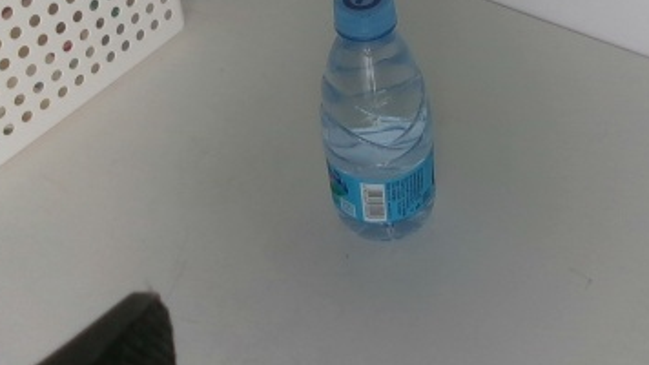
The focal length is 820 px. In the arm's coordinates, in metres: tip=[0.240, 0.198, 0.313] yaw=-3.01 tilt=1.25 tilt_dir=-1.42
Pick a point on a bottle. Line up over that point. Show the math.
Bottle: at (374, 101)
Where the gripper would land: below the picture
Gap right in the picture ≈ -0.022 m
Gap up in the picture ≈ 0.278 m
Picture right, in the arm's axes = (cos(yaw), sin(yaw)) = (cos(-3.01), sin(-3.01)) = (-0.991, -0.131)
Picture up, in the arm's axes = (-sin(yaw), cos(yaw)) = (0.131, -0.991)
Move = gap right × picture right + gap up × picture up = -0.022 × (-0.991, -0.131) + 0.278 × (0.131, -0.991) = (0.058, -0.273) m
New position = tip + move = (0.240, 0.198) + (0.058, -0.273) = (0.298, -0.075) m
Length of the move = √(0.058² + (-0.273)²) = 0.279 m
Lined up to begin with (within 0.02 m)? 0.279 ≥ 0.02, so no
